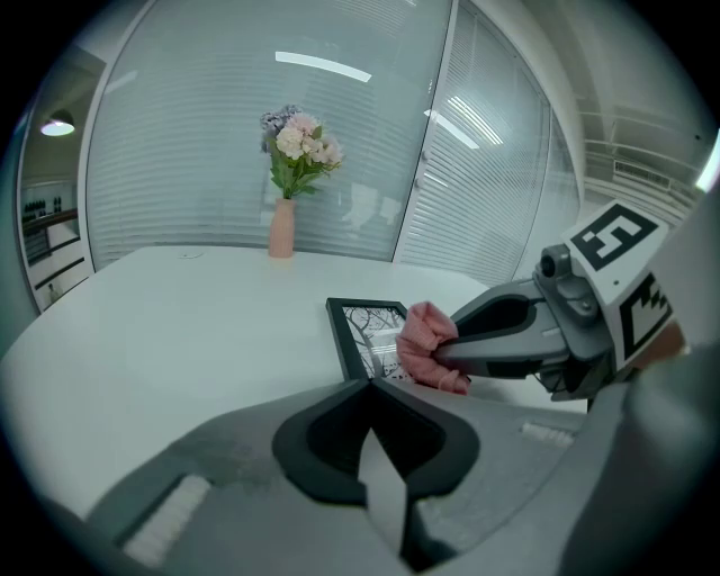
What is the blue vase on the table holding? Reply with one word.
Flowers (the vase is pink).
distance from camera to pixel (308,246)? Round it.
18 in
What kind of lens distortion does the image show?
The image has strong fisheye distortion, with curved lines and dark corners.
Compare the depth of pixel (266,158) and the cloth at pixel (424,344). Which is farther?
Pixel (266,158)
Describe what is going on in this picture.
A gripper on the right holds a crumpled pink cloth against a black picture frame lying on a white table, while another gripper's jaws fill the bottom of the view. A vase of artificial-looking flowers stands at the back of the table. Behind it are glass panels with blinds.
